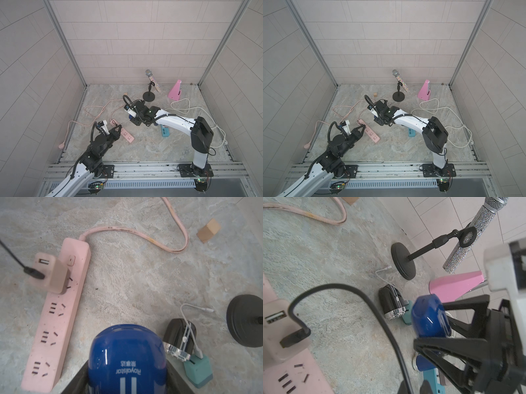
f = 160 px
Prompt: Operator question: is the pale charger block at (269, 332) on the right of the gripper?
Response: no

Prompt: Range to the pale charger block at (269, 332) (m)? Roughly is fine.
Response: Roughly 0.14 m from the viewpoint.

